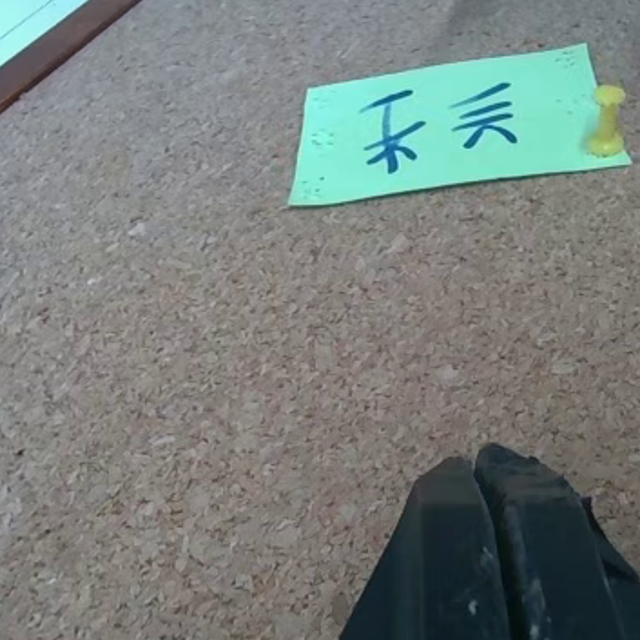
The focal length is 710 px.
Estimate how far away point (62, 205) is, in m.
0.169
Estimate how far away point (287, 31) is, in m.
0.206
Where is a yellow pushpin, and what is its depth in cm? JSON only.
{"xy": [604, 142], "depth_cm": 15.1}
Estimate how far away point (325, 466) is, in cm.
11.3
